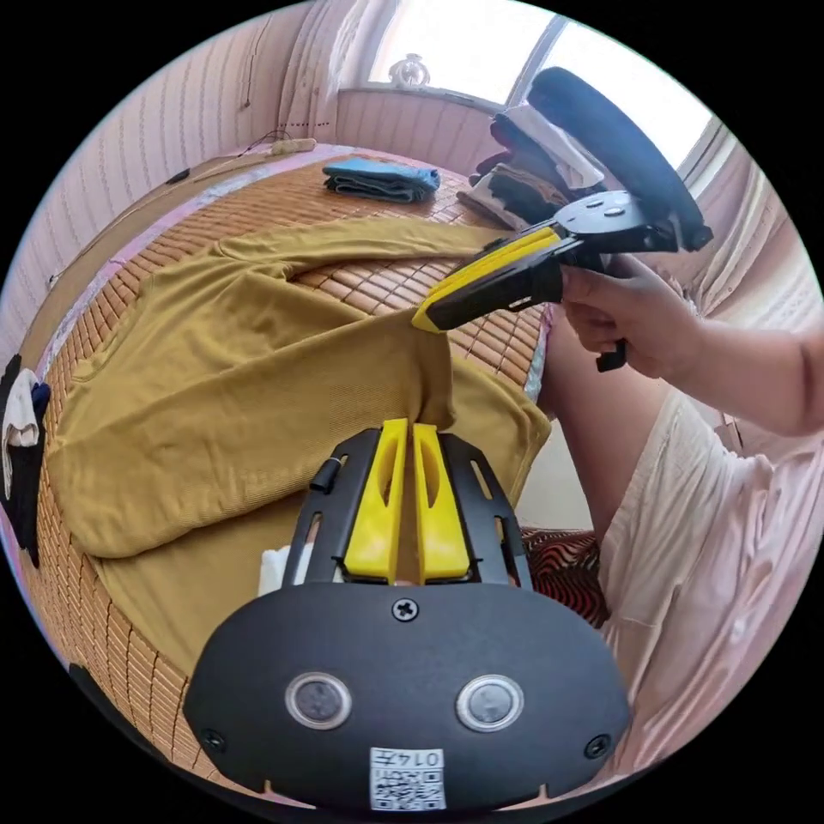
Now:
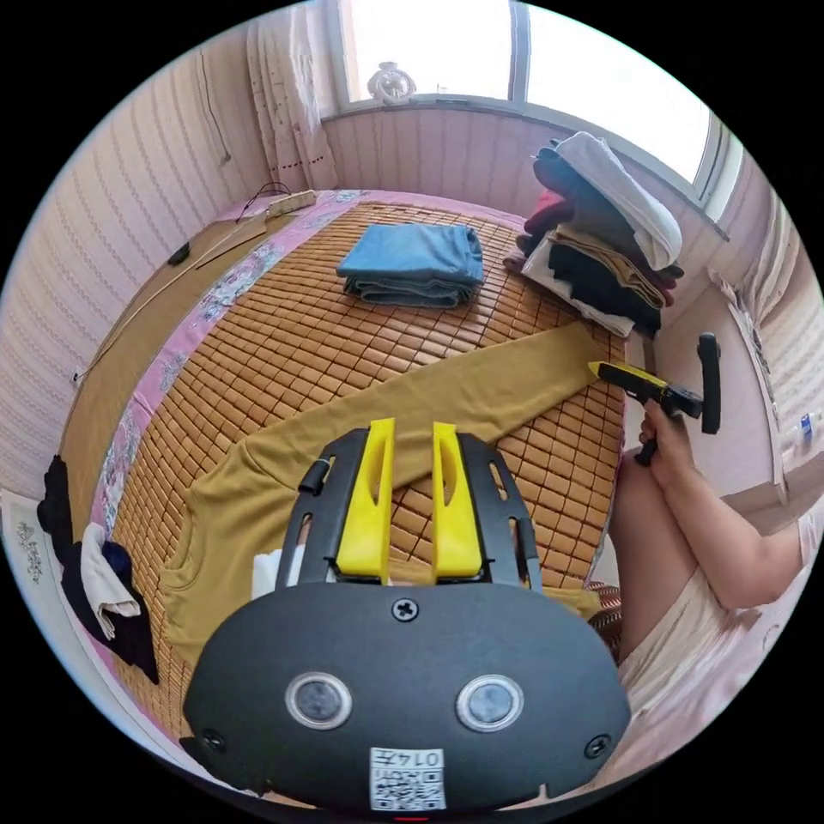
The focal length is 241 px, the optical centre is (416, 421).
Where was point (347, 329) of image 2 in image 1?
[319, 203]
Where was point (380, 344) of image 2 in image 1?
[343, 210]
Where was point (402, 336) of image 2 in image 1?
[362, 209]
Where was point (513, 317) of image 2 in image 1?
[456, 218]
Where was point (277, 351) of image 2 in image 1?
[257, 211]
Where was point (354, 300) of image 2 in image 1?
[329, 192]
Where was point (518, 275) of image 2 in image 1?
[467, 202]
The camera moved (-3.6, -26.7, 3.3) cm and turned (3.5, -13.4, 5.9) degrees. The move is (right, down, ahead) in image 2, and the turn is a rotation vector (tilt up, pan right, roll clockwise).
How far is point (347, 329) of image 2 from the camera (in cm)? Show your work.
Same point in image 1: (319, 203)
Lens distortion: too large to triangulate
Estimated depth ≈ 42.1 cm
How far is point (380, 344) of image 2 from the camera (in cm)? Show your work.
Same point in image 1: (343, 210)
Lens distortion: too large to triangulate
Estimated depth ≈ 40.3 cm
